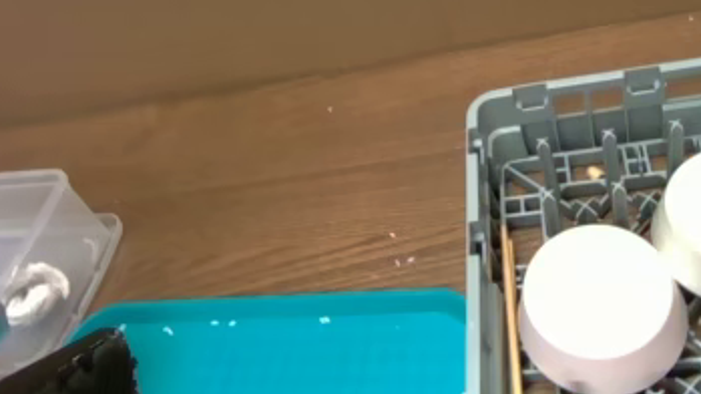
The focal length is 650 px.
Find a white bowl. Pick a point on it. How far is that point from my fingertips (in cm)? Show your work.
Where the fingertips would meet: pixel (440, 367), depth ~ 9.5 cm
White bowl: pixel (601, 304), depth ~ 42.4 cm
Ahead = object depth - fingertip depth = 42.4 - 9.5 = 32.9 cm
Right of the fingertips ~ 10.4 cm
Down from the fingertips ~ 8.0 cm
Straight-line distance = sqrt(ahead**2 + right**2 + down**2) = sqrt(32.9**2 + 10.4**2 + 8.0**2) = 35.4 cm
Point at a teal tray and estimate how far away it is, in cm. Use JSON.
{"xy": [312, 380], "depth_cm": 54.2}
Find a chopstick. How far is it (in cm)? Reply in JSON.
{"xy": [509, 248], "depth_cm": 55.8}
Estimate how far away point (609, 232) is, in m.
0.455
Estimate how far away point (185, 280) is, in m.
0.654
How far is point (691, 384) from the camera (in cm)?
45.0
